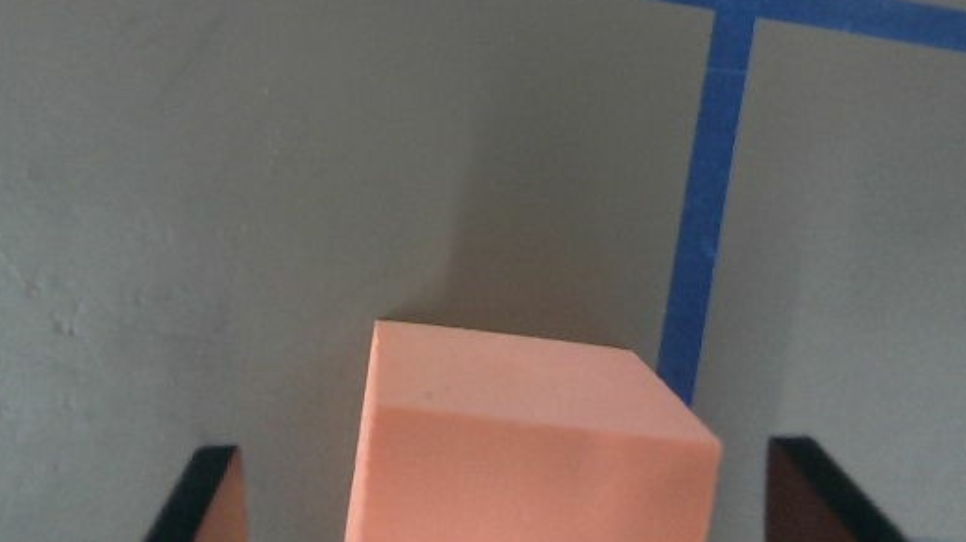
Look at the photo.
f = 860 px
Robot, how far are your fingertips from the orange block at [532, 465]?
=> 1.4 centimetres
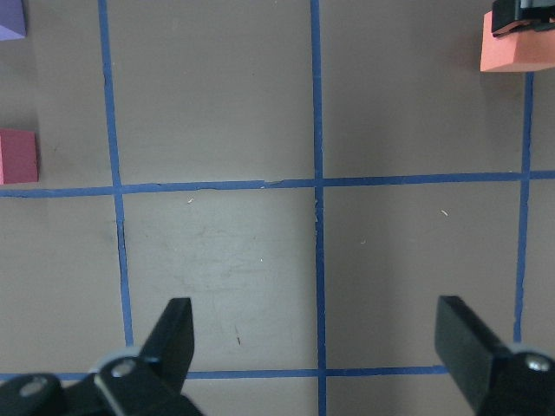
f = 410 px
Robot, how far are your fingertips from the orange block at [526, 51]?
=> 37.7 centimetres
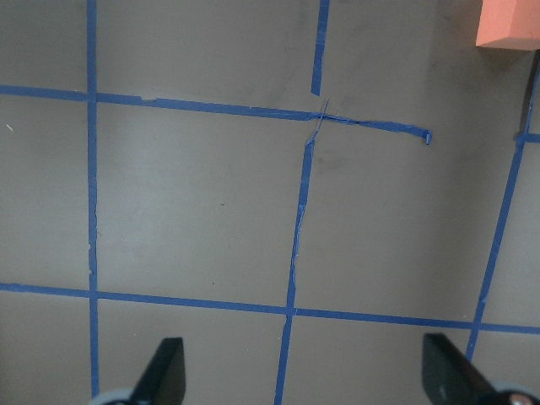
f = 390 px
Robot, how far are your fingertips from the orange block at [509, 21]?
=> 37.3 centimetres
